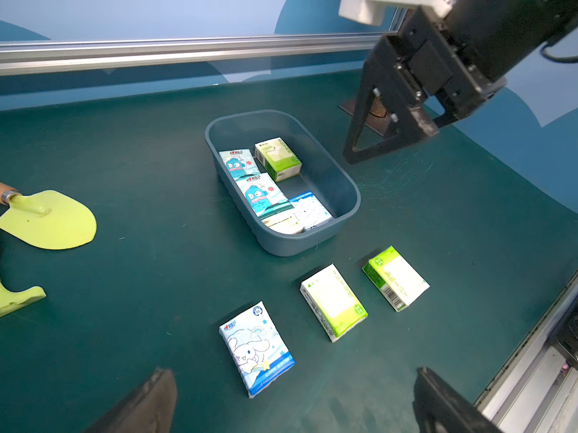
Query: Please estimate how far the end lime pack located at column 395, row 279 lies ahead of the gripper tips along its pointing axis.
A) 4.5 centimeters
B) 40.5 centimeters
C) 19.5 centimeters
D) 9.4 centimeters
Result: C
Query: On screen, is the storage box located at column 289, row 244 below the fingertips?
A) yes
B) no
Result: B
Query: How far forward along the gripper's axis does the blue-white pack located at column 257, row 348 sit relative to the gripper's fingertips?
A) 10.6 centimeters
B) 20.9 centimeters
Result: A
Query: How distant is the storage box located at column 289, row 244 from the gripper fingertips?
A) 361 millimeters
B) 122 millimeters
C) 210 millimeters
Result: C
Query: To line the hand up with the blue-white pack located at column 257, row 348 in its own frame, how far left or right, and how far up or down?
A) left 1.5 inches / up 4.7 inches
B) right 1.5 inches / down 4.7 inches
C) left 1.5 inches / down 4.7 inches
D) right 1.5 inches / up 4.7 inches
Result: C
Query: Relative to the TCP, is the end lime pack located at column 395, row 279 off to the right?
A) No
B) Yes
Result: B
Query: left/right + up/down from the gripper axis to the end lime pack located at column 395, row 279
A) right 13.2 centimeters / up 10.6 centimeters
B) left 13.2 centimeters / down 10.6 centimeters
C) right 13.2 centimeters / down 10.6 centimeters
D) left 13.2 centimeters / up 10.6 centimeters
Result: C
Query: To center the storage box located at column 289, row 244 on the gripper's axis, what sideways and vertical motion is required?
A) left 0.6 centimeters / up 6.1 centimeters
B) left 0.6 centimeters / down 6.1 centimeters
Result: B
